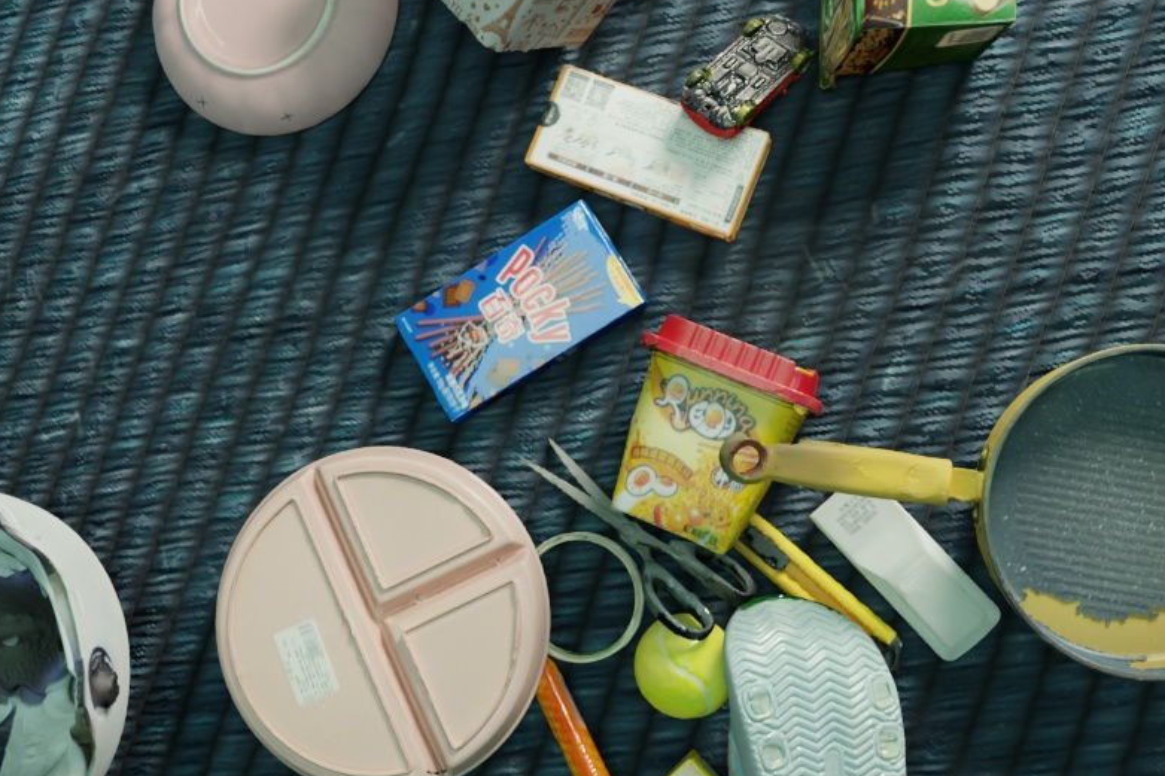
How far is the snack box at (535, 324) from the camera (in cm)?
93.8
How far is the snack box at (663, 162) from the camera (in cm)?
93.2
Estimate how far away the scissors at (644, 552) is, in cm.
88.3
